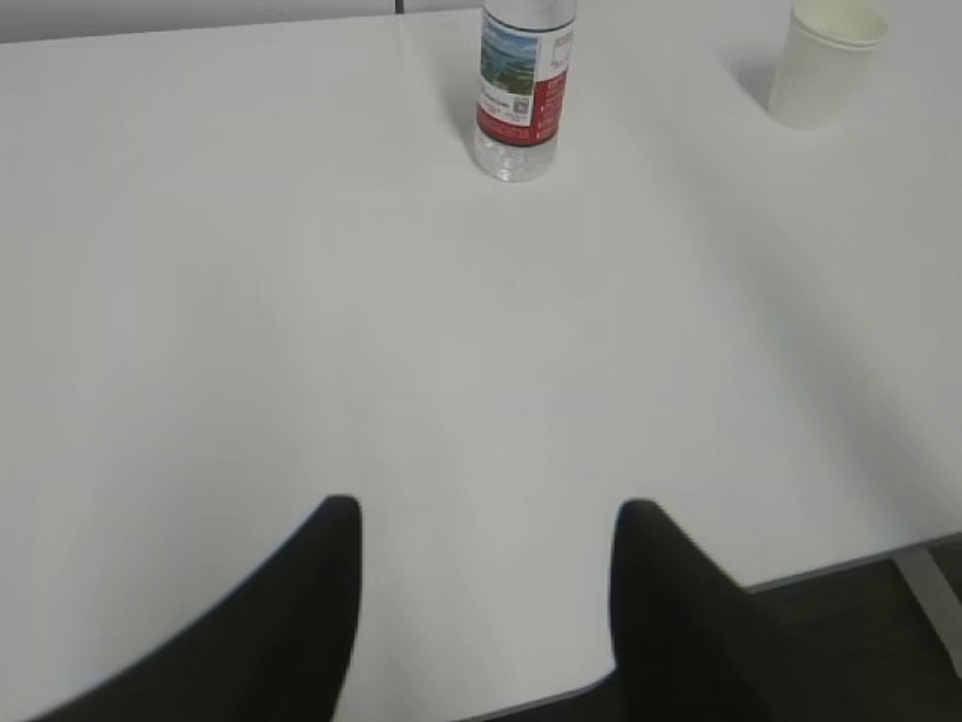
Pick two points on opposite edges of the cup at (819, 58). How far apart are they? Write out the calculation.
Real size ≈ 6.5 cm
Edges: (786, 34), (855, 84)
Size in the image = sqrt((855 - 786)^2 + (84 - 34)^2) = 85 px
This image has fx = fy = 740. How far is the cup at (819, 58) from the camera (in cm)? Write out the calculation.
Distance = focal length * real size / size in the image = 740 * 6.5 / 85 = 56.6 cm
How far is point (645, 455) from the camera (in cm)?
40.3
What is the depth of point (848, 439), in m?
0.415
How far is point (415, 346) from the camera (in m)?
0.443
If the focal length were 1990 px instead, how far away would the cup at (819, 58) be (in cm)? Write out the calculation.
Distance = focal length * real size / size in the image = 1990 * 6.5 / 85 = 152.2 cm
